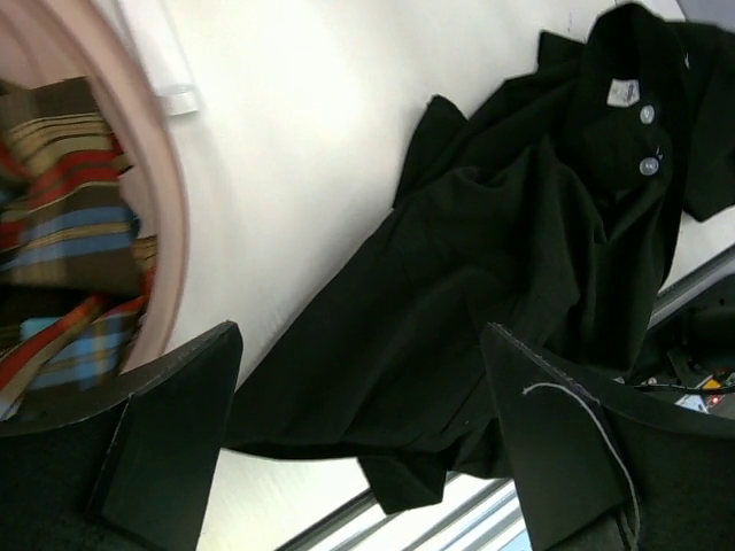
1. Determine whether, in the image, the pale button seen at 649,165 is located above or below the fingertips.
Above.
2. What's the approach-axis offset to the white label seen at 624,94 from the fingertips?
30.6 cm.
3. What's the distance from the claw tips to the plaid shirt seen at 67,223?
17.5 cm.
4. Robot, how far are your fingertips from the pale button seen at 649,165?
26.8 cm.
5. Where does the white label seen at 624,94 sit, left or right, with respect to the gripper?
Right.
